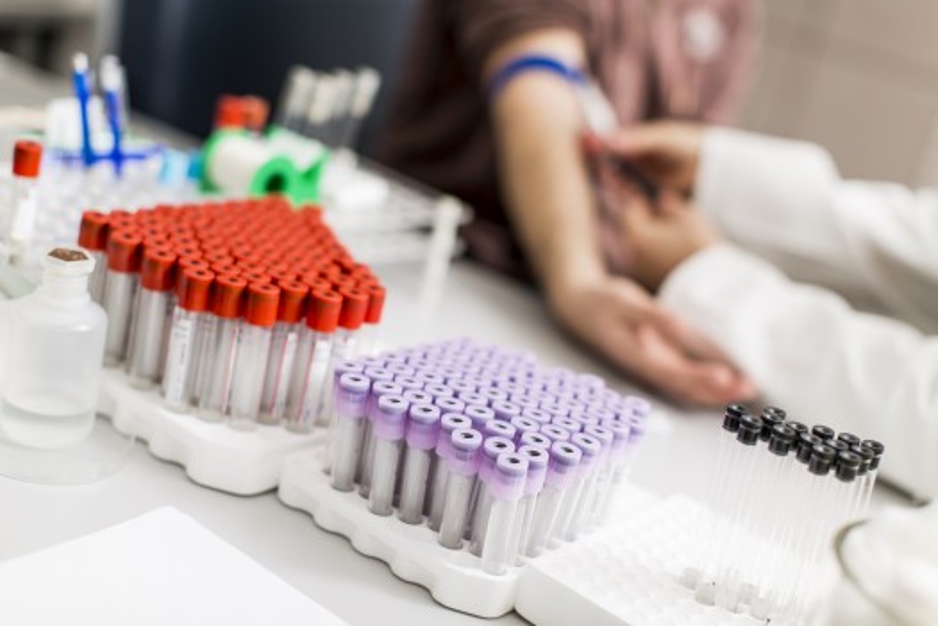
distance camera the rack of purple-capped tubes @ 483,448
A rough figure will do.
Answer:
39 in
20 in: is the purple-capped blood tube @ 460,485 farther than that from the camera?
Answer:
yes
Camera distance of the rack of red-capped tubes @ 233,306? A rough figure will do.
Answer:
41 in
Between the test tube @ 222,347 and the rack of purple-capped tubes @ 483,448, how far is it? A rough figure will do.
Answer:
7 in
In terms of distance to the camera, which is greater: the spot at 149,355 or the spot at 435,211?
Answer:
the spot at 435,211
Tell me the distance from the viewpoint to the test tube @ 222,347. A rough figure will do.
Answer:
42 in
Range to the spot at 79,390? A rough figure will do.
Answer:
40 in
